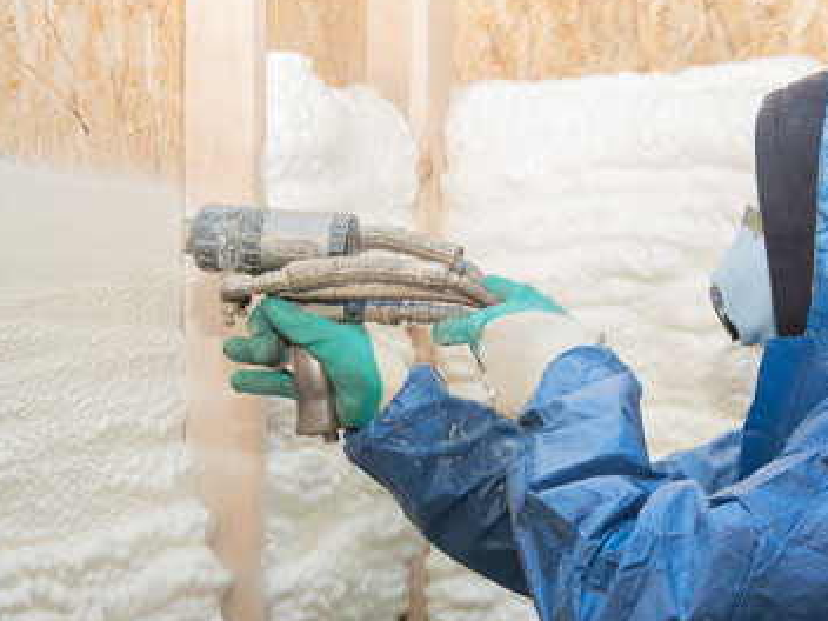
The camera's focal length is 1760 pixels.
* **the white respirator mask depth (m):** 1.67
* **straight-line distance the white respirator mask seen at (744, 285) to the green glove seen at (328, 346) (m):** 0.40
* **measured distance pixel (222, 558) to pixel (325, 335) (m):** 0.38
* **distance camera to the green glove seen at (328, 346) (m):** 1.69
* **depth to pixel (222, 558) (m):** 1.96
